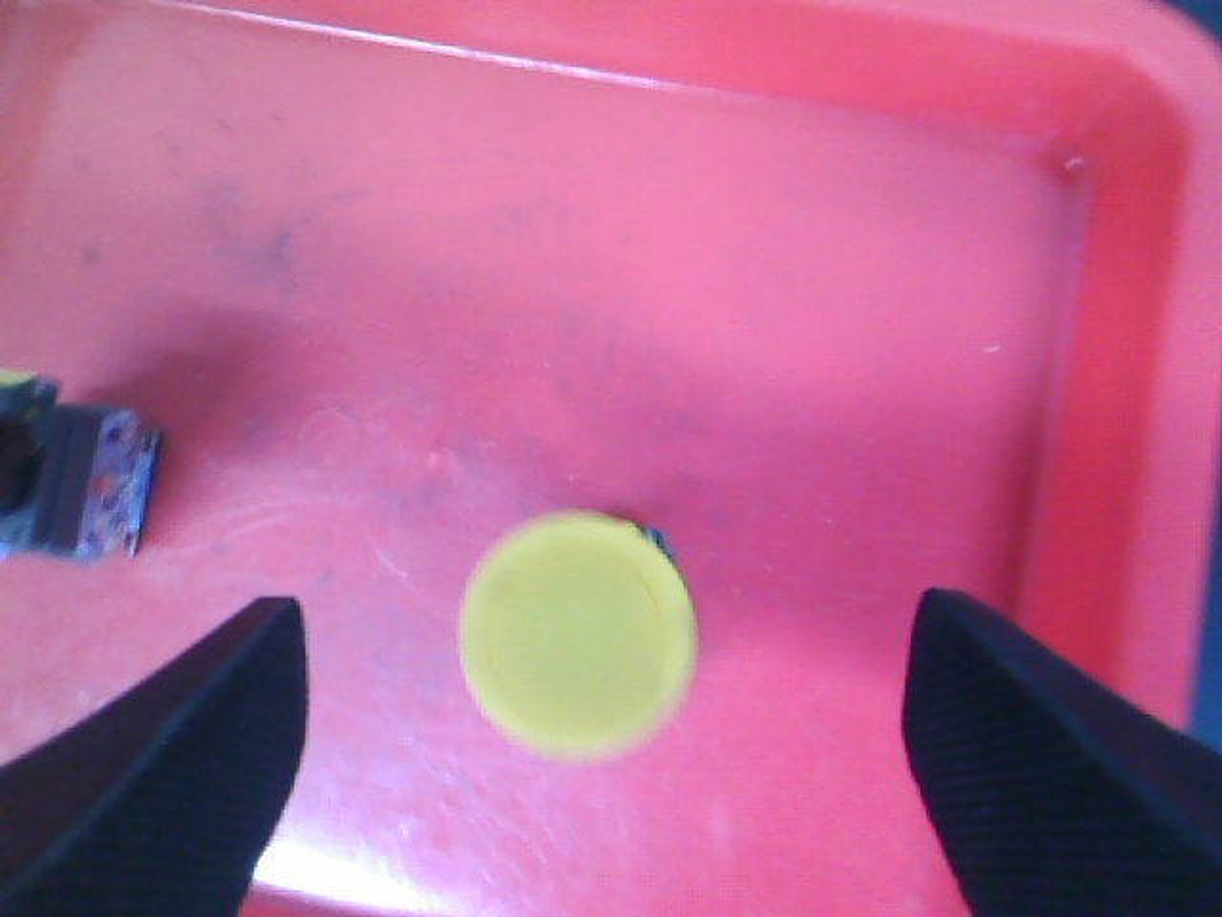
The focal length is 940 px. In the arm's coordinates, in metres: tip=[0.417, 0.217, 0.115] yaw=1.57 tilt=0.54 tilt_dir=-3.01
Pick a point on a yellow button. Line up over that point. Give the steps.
Yellow button: at (579, 621)
Going straight down, the gripper lands at: (619, 647)
Offset right in the picture ≈ -0.007 m
Offset up in the picture ≈ 0.004 m
Picture right, in the arm's axes = (cos(yaw), sin(yaw)) = (cos(1.57), sin(1.57)) = (0.001, 1.000)
Picture up, in the arm's axes = (-sin(yaw), cos(yaw)) = (-1.000, 0.001)
Move = offset right × picture right + offset up × picture up = -0.007 × (0.001, 1.000) + 0.004 × (-1.000, 0.001) = (-0.004, -0.007) m
Target = tip + move = (0.417, 0.217) + (-0.004, -0.007) = (0.413, 0.210) m
Distance to move = √((-0.004)² + (-0.007)²) = 0.008 m
Lined up to begin with (within 0.02 m)? 0.008 < 0.02, so yes
